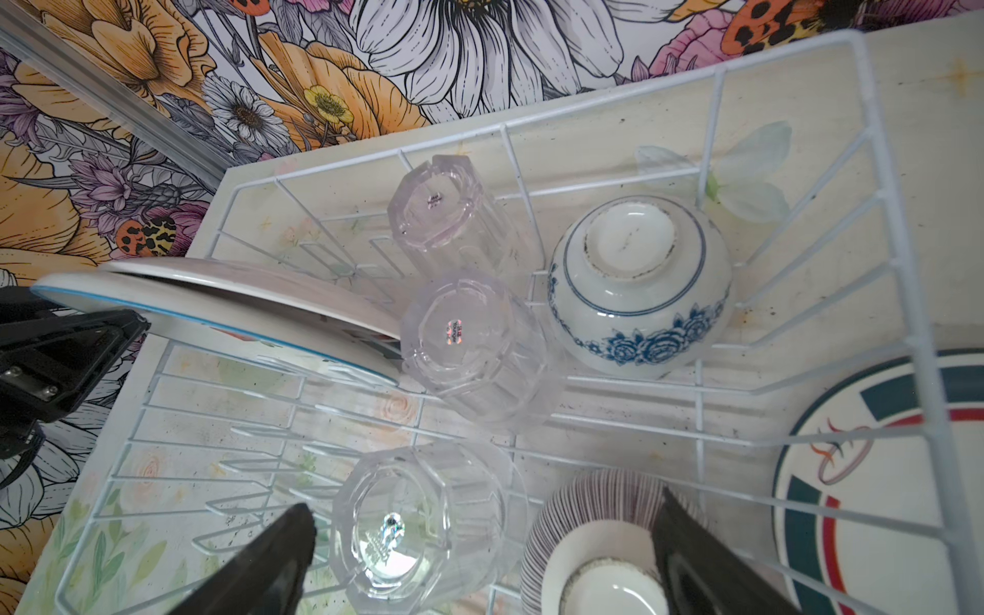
- Is the straight-line distance from the robot's fingertips to the blue floral bowl at pixel (x=638, y=287) at most 30 centimeters? (Y/N)
- Y
- Comparing the teal-and-red-rimmed plate at pixel (x=878, y=479) with the ribbed bowl at pixel (x=601, y=544), which one lies farther from the fingertips of the gripper?
- The teal-and-red-rimmed plate
